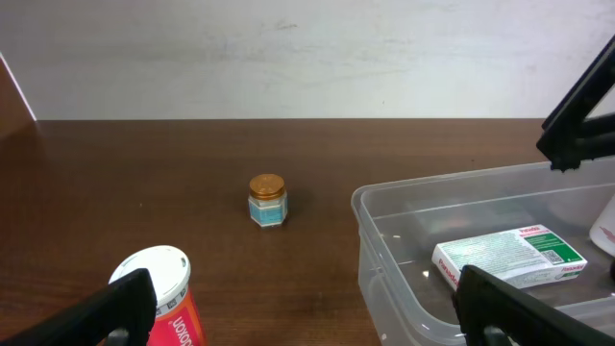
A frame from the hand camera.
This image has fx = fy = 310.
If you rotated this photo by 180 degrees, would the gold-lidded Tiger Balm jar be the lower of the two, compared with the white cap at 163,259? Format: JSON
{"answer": "yes"}

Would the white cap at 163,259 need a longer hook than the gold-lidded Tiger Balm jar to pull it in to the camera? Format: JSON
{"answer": "no"}

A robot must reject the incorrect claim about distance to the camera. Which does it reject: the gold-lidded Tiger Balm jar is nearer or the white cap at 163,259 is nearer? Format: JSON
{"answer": "the gold-lidded Tiger Balm jar is nearer"}

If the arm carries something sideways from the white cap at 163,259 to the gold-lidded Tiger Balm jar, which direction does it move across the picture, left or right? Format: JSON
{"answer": "right"}

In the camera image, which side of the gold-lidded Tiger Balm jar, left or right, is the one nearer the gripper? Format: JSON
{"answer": "right"}

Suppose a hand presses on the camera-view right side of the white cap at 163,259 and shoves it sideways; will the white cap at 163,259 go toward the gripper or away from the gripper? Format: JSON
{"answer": "away from the gripper"}

